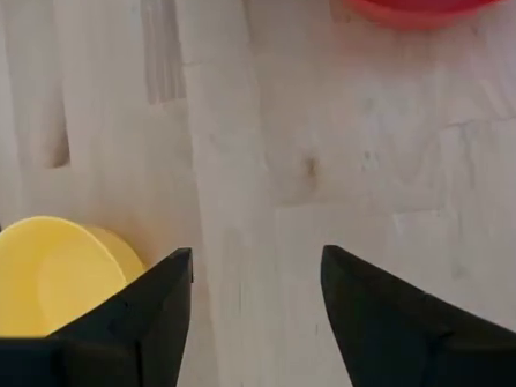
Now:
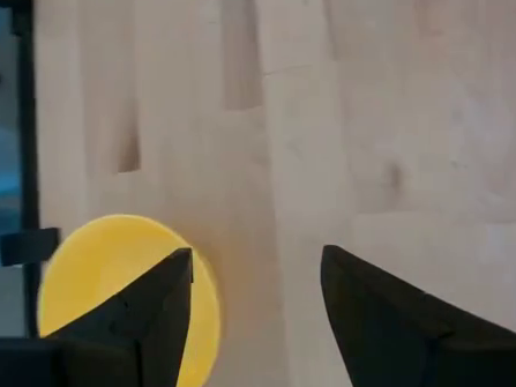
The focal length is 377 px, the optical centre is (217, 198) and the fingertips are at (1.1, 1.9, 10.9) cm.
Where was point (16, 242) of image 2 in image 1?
out of view
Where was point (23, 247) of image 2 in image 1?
out of view
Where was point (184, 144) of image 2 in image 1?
[109, 138]
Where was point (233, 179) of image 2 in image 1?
[157, 173]
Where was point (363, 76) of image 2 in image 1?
[280, 69]
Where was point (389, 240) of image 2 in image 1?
[306, 231]
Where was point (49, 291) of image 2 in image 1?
out of view
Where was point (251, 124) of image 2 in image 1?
[172, 118]
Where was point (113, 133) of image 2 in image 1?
[43, 125]
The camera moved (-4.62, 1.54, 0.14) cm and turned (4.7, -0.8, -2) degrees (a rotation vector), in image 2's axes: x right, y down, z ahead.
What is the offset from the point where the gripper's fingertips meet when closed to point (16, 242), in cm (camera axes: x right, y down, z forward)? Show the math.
In image 1: out of view, so can't triangulate
Depth ~ 29.2 cm
Right of the camera = (x - centre x) * depth / focal length = (16 - 217) * 29.2 / 377 = -15.6 cm
Down from the camera = (y - centre y) * depth / focal length = (242 - 198) * 29.2 / 377 = 3.4 cm
From the fingertips = (right, down, depth) - fingertips = (-15.6, 3.4, 29.2) - (1.1, 1.9, 10.9) = (-16.7, 1.5, 18.3) cm
Between the fingers? no
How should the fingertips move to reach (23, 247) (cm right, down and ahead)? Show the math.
In image 1: out of view, so can't triangulate
Depth ~ 28.9 cm
Right of the camera = (x - centre x) * depth / focal length = (23 - 217) * 28.9 / 377 = -14.9 cm
Down from the camera = (y - centre y) * depth / focal length = (247 - 198) * 28.9 / 377 = 3.8 cm
From the fingertips = (right, down, depth) - fingertips = (-14.9, 3.8, 28.9) - (1.1, 1.9, 10.9) = (-16.0, 1.9, 18.0) cm
Between the fingers? no
